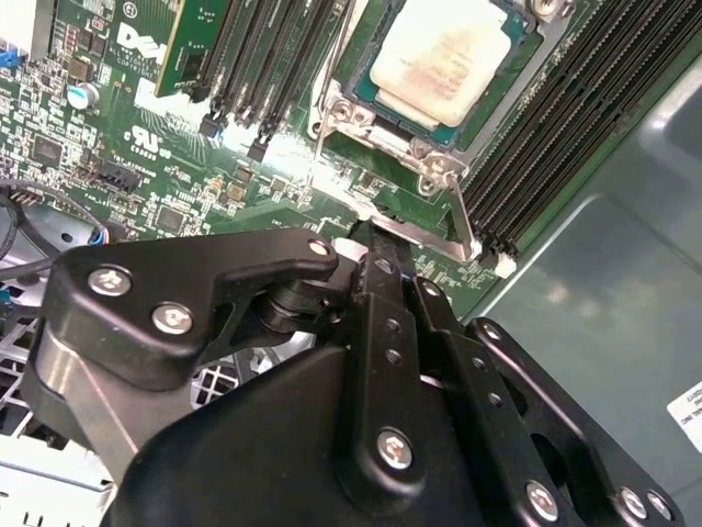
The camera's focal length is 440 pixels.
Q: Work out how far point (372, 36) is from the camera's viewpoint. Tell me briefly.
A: The distance from the camera to point (372, 36) is 0.164 metres.
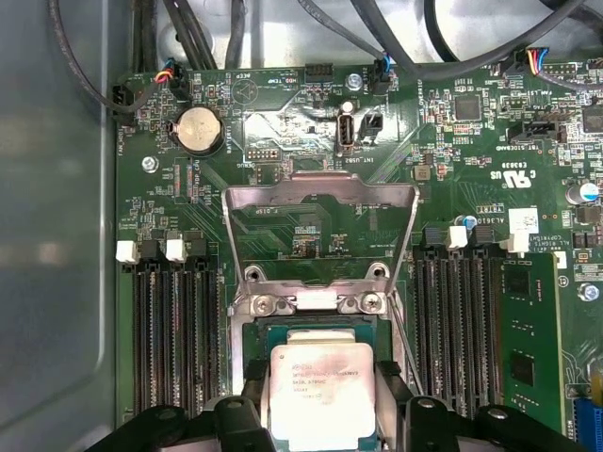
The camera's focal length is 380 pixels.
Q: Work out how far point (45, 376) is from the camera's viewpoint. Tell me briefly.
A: The distance from the camera to point (45, 376) is 0.125 metres.
